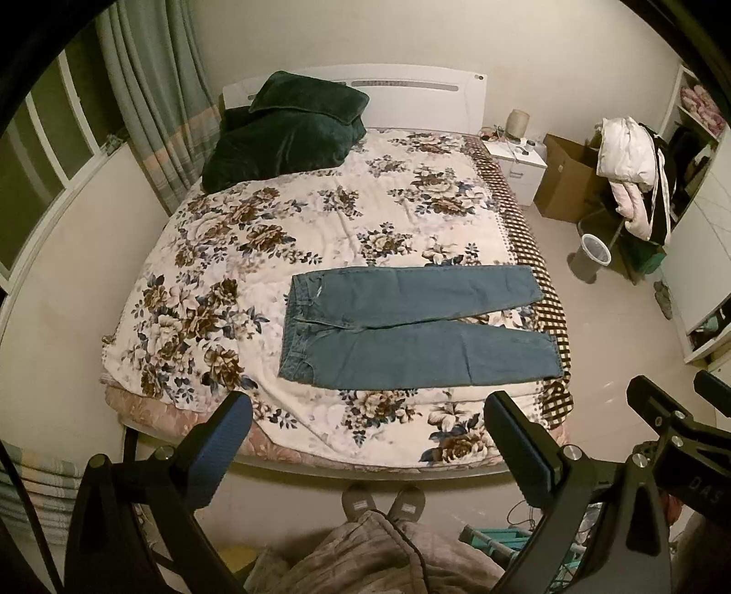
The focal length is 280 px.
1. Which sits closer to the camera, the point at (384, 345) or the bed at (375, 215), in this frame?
the point at (384, 345)
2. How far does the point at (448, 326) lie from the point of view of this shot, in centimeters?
78.2 cm
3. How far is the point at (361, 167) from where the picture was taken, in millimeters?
1232 mm
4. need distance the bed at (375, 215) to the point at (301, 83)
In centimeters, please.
102.6 cm
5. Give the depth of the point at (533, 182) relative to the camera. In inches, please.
59.2 in
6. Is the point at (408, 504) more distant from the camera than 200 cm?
no
